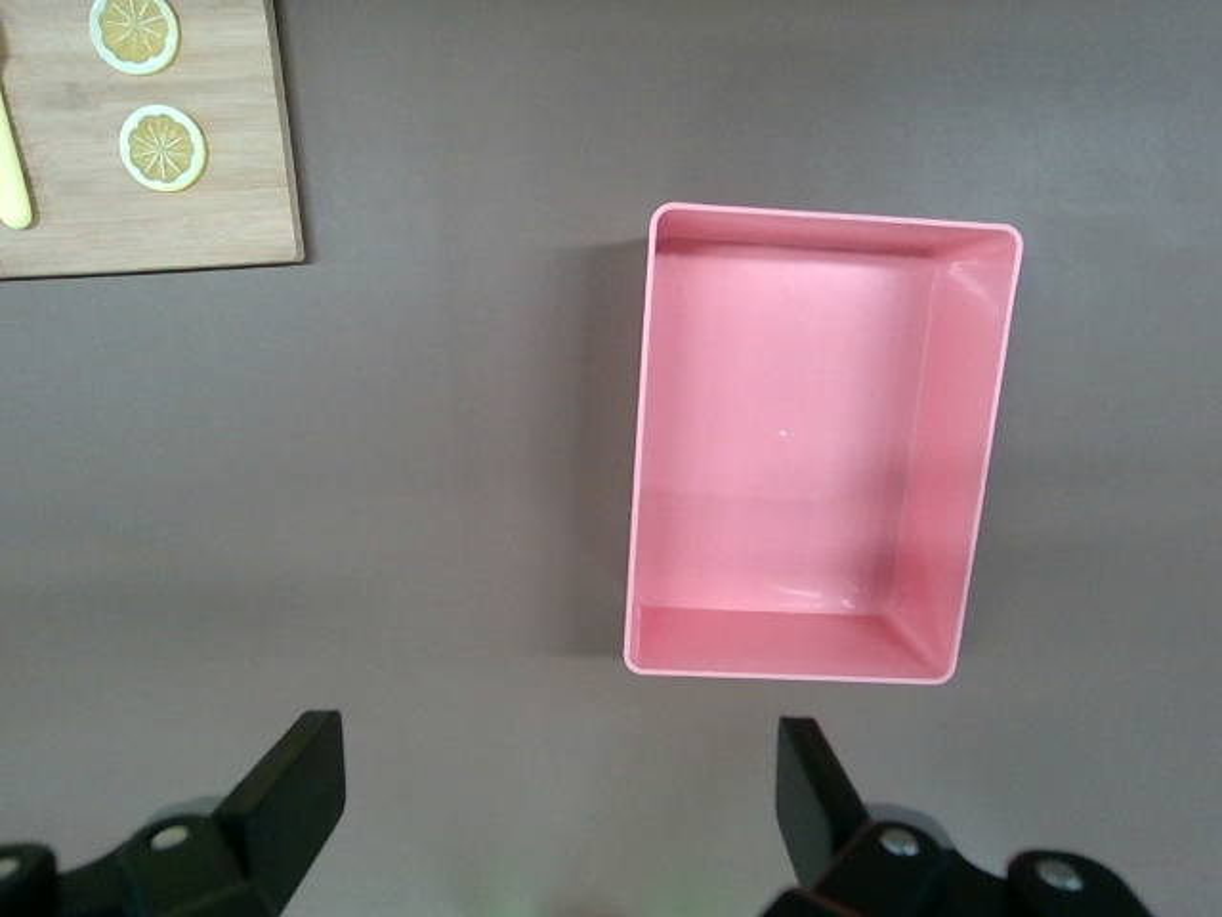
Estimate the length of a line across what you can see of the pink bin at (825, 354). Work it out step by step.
Physical size ≈ 25.0 cm
Opposite edges: (638, 437), (985, 459)
Apparent size = sqrt((985 - 638)^2 + (459 - 437)^2) = 348 px
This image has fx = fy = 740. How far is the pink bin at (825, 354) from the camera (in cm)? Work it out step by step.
Distance = focal length * physical size / apparent size = 740 * 25.0 / 348 = 53.2 cm
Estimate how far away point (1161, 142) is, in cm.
55.1
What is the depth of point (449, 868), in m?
0.666
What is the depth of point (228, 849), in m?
0.109
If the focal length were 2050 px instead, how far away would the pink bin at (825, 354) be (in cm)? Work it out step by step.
Distance = focal length * physical size / apparent size = 2050 * 25.0 / 348 = 147.3 cm
